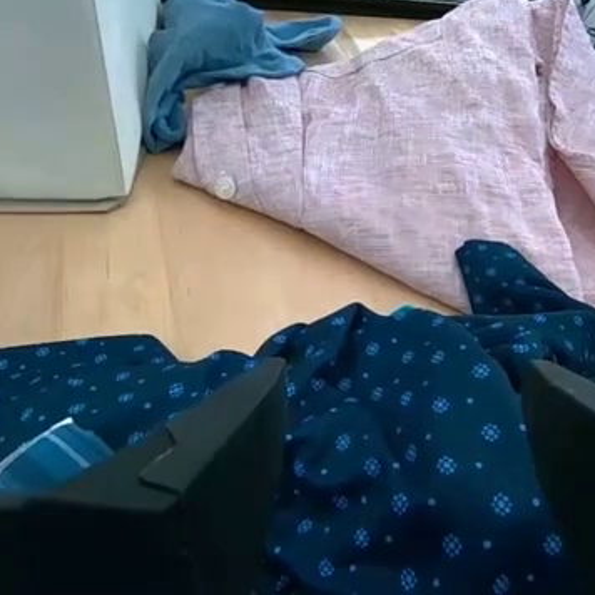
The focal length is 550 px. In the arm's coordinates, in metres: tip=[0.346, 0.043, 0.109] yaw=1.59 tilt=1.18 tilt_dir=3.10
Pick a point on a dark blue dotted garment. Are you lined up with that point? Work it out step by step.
Dark blue dotted garment: at (415, 513)
Spot straight below the gripper: (363, 514)
Offset right in the image ≈ 0.012 m
Offset up in the image ≈ -0.002 m
Image right, in the arm's axes = (cos(yaw), sin(yaw)) = (cos(1.59), sin(1.59)) = (-0.019, 1.000)
Image up, in the arm's axes = (-sin(yaw), cos(yaw)) = (-1.000, -0.019)
Move = offset right × image right + offset up × image up = 0.012 × (-0.019, 1.000) + (-0.002) × (-1.000, -0.019) = (0.002, 0.012) m
Target = tip + move = (0.346, 0.043) + (0.002, 0.012) = (0.348, 0.055) m
Distance to move = √(0.002² + 0.012²) = 0.012 m
Lined up (within 0.02 m)? 0.012 < 0.02, so yes
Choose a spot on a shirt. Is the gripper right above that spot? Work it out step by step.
Shirt: at (430, 144)
Spot straight below the gripper: (363, 514)
Offset right in the image ≈ 0.044 m
Offset up in the image ≈ 0.232 m
Image right, in the arm's axes = (cos(yaw), sin(yaw)) = (cos(1.59), sin(1.59)) = (-0.019, 1.000)
Image up, in the arm's axes = (-sin(yaw), cos(yaw)) = (-1.000, -0.019)
Move = offset right × image right + offset up × image up = 0.044 × (-0.019, 1.000) + 0.232 × (-1.000, -0.019) = (-0.233, 0.040) m
Target = tip + move = (0.346, 0.043) + (-0.233, 0.040) = (0.113, 0.083) m
Distance to move = √((-0.233)² + 0.040²) = 0.236 m
Lined up (within 0.02 m)? 0.236 ≥ 0.02, so no
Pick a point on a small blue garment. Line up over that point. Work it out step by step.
Small blue garment: at (214, 45)
Spot straight below the gripper: (363, 514)
Offset right in the image ≈ -0.100 m
Offset up in the image ≈ 0.328 m
Image right, in the arm's axes = (cos(yaw), sin(yaw)) = (cos(1.59), sin(1.59)) = (-0.019, 1.000)
Image up, in the arm's axes = (-sin(yaw), cos(yaw)) = (-1.000, -0.019)
Move = offset right × image right + offset up × image up = -0.100 × (-0.019, 1.000) + 0.328 × (-1.000, -0.019) = (-0.326, -0.106) m
Target = tip + move = (0.346, 0.043) + (-0.326, -0.106) = (0.020, -0.063) m
Distance to move = √((-0.326)² + (-0.106)²) = 0.343 m
Lined up to begin with (within 0.02 m)? 0.343 ≥ 0.02, so no
